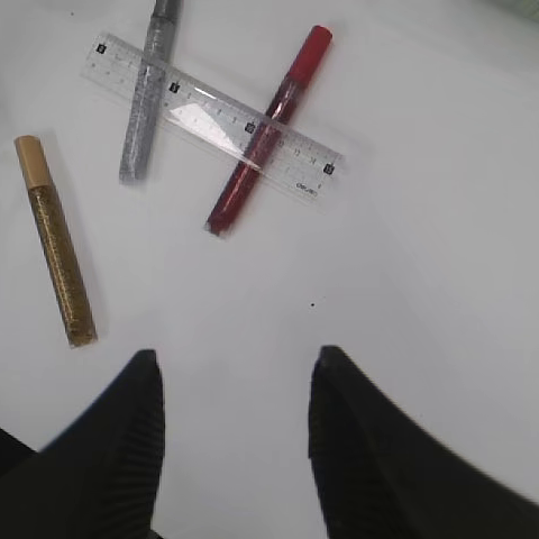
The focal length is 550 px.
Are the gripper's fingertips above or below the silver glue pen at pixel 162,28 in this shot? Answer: Below.
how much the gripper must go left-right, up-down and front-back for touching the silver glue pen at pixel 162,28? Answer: Left 3.6cm; up 5.7cm; forward 24.5cm.
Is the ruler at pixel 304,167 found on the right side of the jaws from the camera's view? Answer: Yes.
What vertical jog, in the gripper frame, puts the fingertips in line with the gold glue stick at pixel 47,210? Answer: Down 4.2cm.
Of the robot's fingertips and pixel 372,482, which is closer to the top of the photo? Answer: The robot's fingertips.
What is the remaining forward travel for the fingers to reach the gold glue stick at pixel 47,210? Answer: 21.1cm.
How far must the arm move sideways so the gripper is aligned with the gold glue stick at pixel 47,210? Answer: Left 10.6cm.
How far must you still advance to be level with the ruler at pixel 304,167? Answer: 19.4cm.
